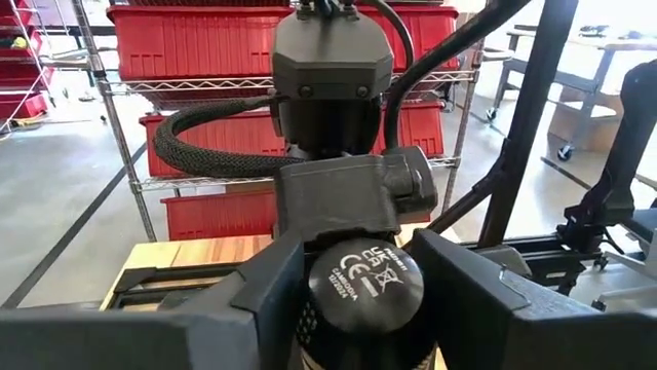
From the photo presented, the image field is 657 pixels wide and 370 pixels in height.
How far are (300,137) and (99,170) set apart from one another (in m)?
2.866

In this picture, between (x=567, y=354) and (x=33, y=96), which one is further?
(x=33, y=96)

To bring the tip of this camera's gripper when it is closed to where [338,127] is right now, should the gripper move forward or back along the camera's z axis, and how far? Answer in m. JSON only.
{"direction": "forward", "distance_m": 0.093}

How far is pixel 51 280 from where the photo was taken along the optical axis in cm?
154.9

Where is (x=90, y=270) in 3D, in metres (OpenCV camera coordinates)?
(-1.169, 0.403, 1.602)

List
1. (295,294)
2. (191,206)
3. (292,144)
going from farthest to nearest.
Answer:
(191,206) > (292,144) > (295,294)

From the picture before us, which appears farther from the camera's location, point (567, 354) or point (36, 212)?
point (36, 212)

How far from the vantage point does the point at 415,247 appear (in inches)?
4.13

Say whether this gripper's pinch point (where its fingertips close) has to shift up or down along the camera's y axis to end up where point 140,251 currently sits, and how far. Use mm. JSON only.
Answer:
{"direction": "down", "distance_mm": 121}

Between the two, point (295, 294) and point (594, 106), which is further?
point (594, 106)

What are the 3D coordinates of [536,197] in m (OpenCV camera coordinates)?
(1.509, 0.072, 2.426)

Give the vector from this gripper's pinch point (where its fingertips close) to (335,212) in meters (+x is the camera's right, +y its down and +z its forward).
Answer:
(-0.008, -0.008, 0.039)

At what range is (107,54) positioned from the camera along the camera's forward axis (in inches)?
37.41

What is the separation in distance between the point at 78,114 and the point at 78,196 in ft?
5.663

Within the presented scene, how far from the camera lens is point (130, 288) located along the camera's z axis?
619mm

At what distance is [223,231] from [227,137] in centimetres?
38.0

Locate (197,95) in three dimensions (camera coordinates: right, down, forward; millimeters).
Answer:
(-434, -302, 1076)

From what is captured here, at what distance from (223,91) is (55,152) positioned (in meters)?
2.489

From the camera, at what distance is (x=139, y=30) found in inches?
36.75

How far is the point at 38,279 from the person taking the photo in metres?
1.544

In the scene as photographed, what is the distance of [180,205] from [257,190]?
292mm

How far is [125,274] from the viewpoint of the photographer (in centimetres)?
64.4

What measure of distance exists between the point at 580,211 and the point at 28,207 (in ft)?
9.041

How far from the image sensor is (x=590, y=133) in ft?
9.525

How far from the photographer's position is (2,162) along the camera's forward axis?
252.8 centimetres

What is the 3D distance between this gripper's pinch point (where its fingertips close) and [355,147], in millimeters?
110

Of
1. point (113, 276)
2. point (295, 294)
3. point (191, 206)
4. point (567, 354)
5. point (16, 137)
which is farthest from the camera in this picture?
point (16, 137)
